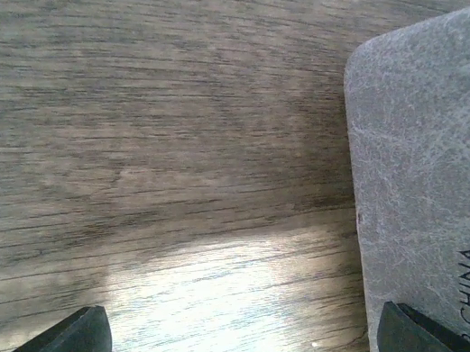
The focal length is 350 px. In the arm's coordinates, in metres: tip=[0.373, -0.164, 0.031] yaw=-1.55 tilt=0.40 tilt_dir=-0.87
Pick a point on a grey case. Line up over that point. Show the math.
Grey case: at (436, 88)
Going straight down, the gripper lands at: (223, 291)
Gap right in the picture ≈ 0.036 m
Gap up in the picture ≈ 0.060 m
Picture right, in the arm's axes = (cos(yaw), sin(yaw)) = (cos(-1.55), sin(-1.55)) = (0.021, -1.000)
Picture up, in the arm's axes = (-sin(yaw), cos(yaw)) = (1.000, 0.021)
Move = gap right × picture right + gap up × picture up = 0.036 × (0.021, -1.000) + 0.060 × (1.000, 0.021) = (0.061, -0.035) m
Target = tip + move = (0.373, -0.164) + (0.061, -0.035) = (0.434, -0.199) m
Length of the move = √(0.061² + (-0.035)²) = 0.070 m
Lined up to begin with (within 0.02 m)? 0.070 ≥ 0.02, so no
